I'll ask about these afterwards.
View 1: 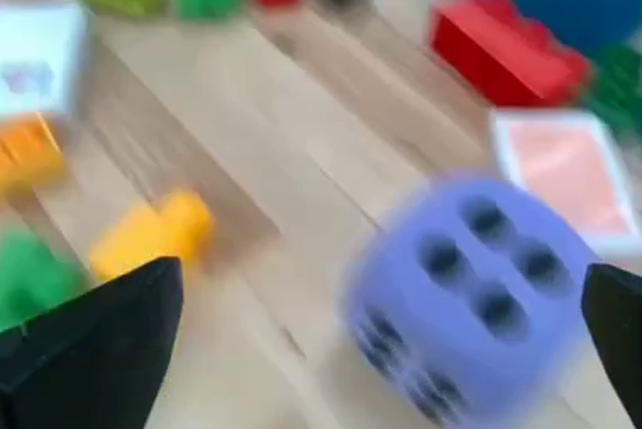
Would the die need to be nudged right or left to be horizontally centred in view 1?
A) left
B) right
A)
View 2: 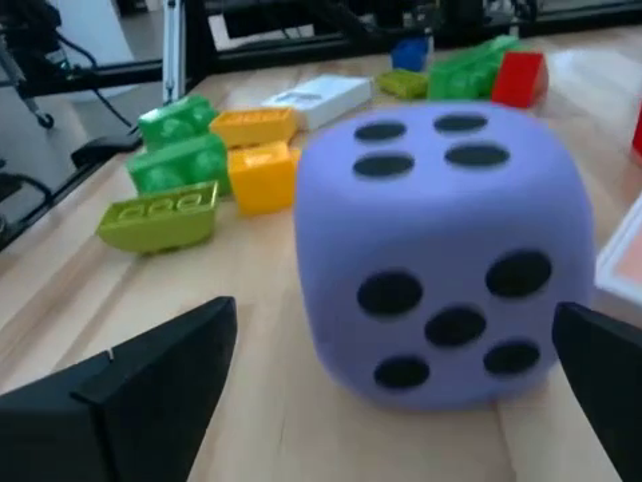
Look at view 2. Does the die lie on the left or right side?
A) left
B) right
B)
